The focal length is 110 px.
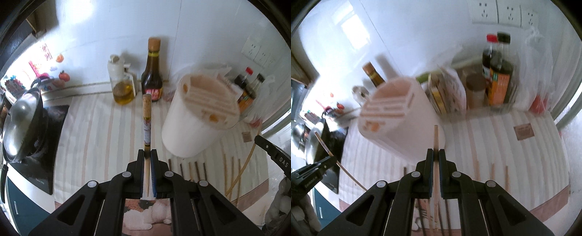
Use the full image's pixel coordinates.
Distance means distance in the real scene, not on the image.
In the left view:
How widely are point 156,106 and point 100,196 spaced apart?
0.386 metres

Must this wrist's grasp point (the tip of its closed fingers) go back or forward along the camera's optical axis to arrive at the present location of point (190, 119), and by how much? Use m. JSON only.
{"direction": "forward", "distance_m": 0.048}

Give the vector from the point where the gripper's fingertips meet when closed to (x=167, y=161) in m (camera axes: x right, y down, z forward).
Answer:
(0.066, 0.083, 0.204)

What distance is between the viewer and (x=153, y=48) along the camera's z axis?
0.242 m

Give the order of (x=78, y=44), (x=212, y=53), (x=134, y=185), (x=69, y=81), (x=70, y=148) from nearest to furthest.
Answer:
(x=134, y=185)
(x=78, y=44)
(x=212, y=53)
(x=70, y=148)
(x=69, y=81)

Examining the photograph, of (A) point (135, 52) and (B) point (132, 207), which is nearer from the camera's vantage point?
(B) point (132, 207)

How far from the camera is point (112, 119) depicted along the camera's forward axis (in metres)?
0.398

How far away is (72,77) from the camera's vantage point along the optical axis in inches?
14.75

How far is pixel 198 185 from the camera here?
6.2cm

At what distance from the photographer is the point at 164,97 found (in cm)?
41.7

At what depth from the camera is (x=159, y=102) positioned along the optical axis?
42.8cm

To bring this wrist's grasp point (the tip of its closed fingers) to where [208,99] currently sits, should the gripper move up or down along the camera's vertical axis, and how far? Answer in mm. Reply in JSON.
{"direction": "up", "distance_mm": 84}

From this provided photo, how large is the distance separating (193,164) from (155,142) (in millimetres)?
148

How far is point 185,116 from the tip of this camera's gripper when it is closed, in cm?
10.0

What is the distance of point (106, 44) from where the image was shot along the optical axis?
0.268 meters

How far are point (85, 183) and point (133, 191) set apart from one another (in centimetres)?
33.1

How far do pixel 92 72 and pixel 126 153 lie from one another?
1.104ft

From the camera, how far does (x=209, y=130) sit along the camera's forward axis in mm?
169

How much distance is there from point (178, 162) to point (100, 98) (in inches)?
15.75

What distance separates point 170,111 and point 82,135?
1.059 ft

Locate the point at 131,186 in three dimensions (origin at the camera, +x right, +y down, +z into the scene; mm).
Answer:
(-11, 43, 68)

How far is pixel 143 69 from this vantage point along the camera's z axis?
0.373m

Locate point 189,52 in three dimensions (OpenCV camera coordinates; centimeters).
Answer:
(14.3, -24.2, 29.4)

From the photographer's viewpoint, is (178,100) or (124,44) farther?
(124,44)

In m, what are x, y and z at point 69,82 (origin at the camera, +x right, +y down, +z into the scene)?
(-0.356, -0.194, 0.394)

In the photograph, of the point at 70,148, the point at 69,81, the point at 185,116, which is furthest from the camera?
the point at 69,81

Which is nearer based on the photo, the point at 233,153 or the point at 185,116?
the point at 185,116
